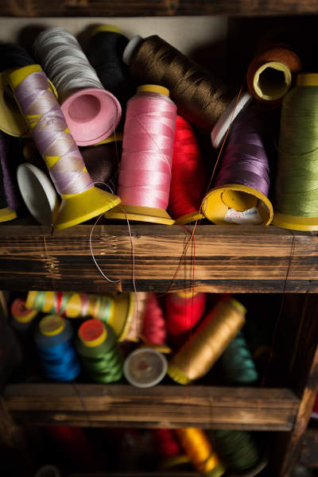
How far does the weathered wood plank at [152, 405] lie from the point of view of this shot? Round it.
Maybe 50 cm.
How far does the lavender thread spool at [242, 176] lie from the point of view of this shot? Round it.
Maybe 37 cm.
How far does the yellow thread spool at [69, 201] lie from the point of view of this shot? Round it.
Maybe 38 cm.
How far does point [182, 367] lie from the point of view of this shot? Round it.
Maybe 51 cm.
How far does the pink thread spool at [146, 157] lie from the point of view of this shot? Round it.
Maybe 39 cm.
